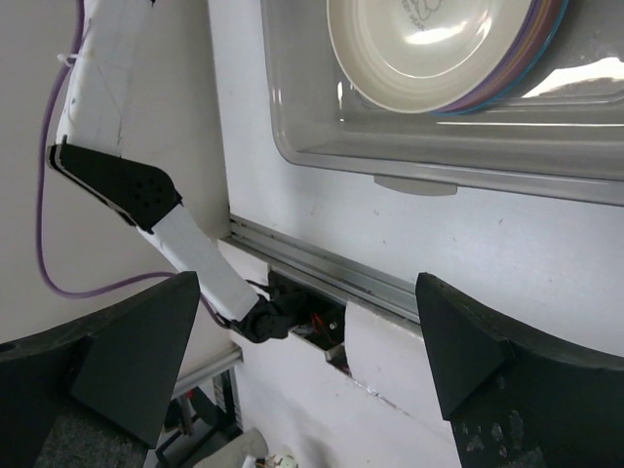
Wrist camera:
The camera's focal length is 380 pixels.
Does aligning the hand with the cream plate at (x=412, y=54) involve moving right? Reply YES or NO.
YES
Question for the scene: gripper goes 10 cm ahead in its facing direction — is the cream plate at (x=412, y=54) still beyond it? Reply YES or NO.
YES
